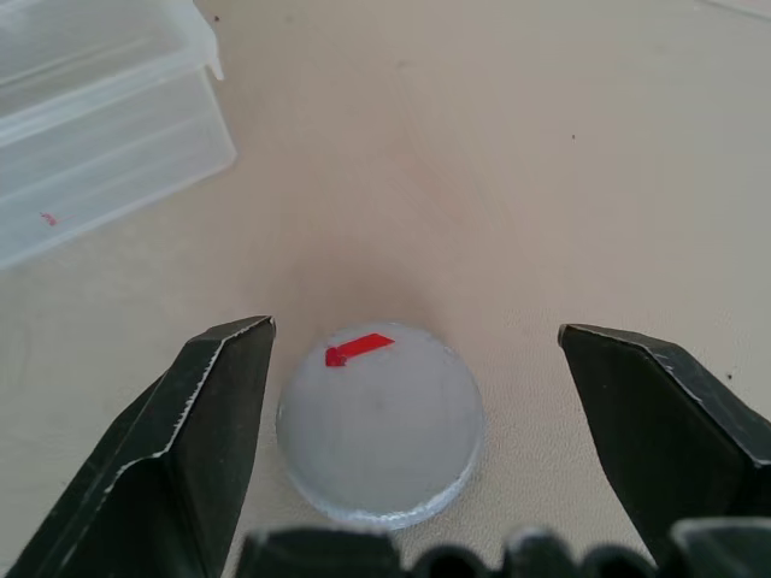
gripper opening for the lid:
4.5 cm
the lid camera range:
10.1 cm
